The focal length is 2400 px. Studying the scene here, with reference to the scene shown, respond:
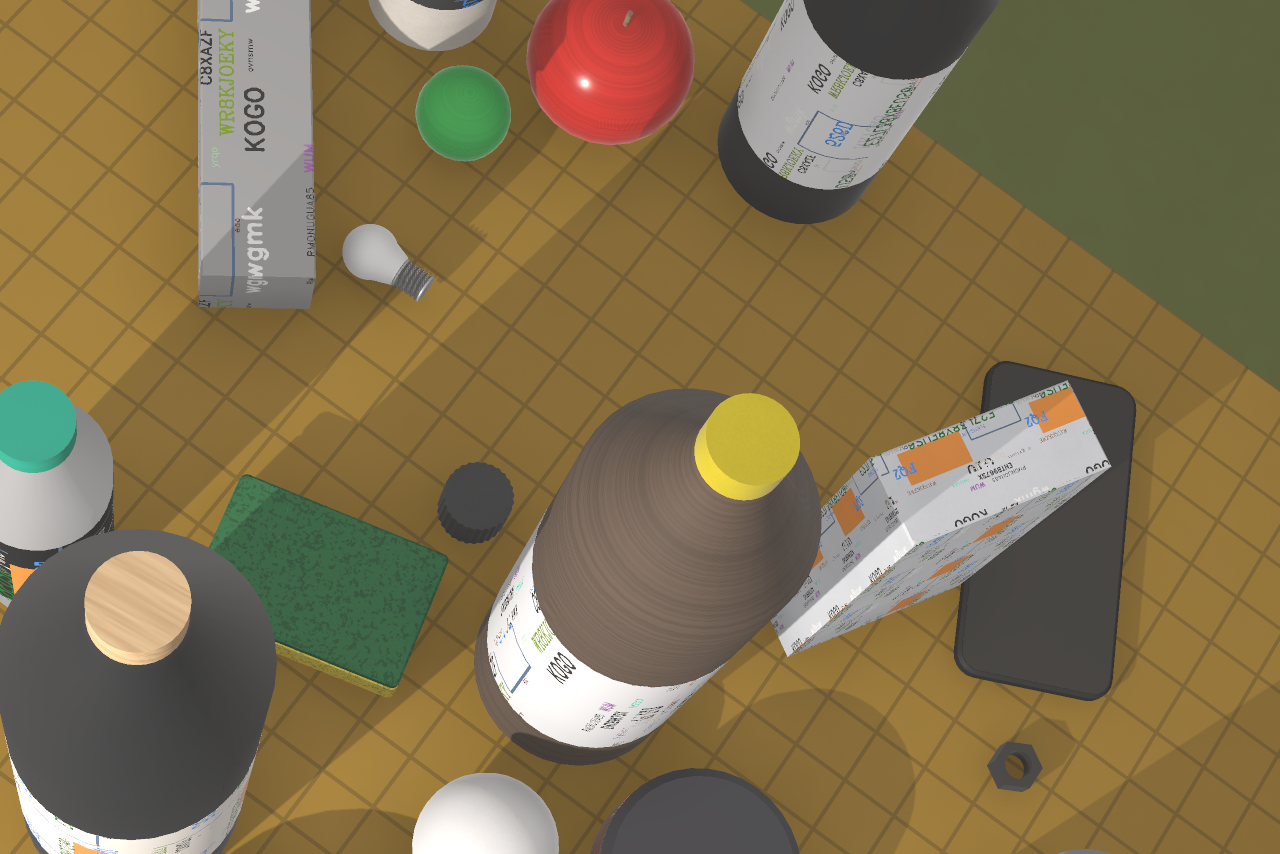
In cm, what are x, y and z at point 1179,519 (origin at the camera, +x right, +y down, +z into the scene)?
(24.9, 4.3, 110.9)

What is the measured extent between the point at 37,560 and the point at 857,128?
0.384m

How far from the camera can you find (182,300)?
3.429 feet

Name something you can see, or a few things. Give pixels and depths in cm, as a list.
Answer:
- cap [475, 502]: 102.0 cm
- bottle [648, 572]: 78.4 cm

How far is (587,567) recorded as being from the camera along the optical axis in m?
0.799

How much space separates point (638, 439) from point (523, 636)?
0.490 feet

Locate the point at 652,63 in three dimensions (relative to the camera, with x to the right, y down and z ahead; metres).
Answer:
(0.005, -0.160, 1.054)

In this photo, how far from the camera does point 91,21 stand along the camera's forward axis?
1.078 metres

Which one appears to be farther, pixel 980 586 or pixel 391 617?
pixel 980 586

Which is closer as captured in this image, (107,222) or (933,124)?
(107,222)

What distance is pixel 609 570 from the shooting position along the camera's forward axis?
31.20 inches

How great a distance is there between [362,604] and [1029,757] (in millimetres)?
298

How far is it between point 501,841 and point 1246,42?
4.447 ft

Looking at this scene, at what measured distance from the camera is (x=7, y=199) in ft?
3.424

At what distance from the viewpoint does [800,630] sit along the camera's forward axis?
40.24 inches

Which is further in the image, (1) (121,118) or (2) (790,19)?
(1) (121,118)

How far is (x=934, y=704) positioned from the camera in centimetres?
105.6

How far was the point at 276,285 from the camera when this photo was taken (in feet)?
3.367
